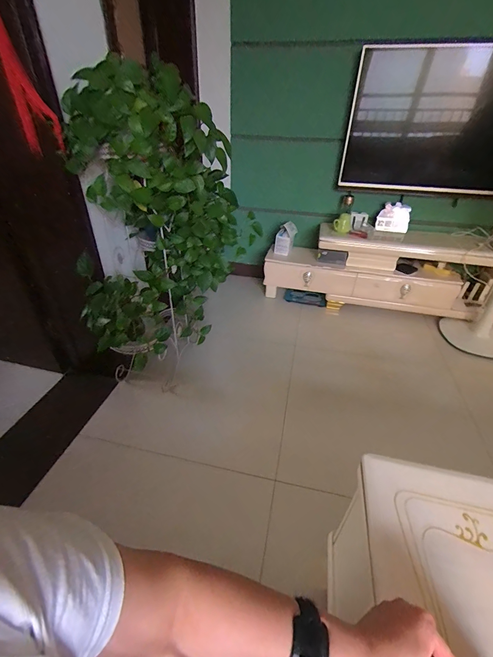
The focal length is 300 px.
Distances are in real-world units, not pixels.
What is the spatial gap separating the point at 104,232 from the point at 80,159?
274 millimetres

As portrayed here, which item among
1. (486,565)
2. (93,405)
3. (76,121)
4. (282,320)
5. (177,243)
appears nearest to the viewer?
(486,565)

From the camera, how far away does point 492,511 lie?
1.803 ft

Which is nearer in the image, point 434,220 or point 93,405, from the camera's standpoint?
point 93,405

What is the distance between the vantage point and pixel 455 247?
1.769m

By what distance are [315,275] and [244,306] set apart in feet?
1.803

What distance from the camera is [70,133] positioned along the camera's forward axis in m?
0.768

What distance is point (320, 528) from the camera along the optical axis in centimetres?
95.9

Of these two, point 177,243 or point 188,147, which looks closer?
point 188,147

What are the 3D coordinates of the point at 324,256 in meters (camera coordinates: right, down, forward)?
(0.480, -0.442, 1.854)

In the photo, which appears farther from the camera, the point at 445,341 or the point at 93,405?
the point at 445,341

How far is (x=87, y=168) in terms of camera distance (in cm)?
88.8

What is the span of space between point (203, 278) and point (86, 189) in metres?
0.517

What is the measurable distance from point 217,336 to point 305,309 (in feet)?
2.191

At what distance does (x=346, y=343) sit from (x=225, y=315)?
2.828 ft

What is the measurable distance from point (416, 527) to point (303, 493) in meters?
0.570

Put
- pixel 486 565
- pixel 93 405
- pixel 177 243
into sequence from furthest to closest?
1. pixel 93 405
2. pixel 177 243
3. pixel 486 565

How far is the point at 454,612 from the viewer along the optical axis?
0.430m

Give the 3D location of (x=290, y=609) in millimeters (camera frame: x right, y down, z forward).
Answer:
(43, 277, 296)

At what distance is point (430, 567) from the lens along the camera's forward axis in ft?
1.573

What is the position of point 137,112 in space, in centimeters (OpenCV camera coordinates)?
(-28.7, -56.7, 79.1)

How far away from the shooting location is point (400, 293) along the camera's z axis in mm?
1854

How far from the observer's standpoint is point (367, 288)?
189.8 centimetres
